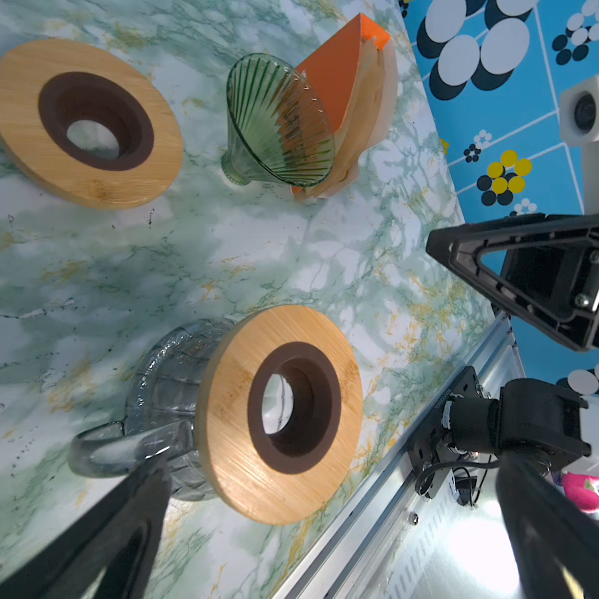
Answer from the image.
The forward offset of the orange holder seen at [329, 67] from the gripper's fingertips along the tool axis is twenty-nine centimetres.
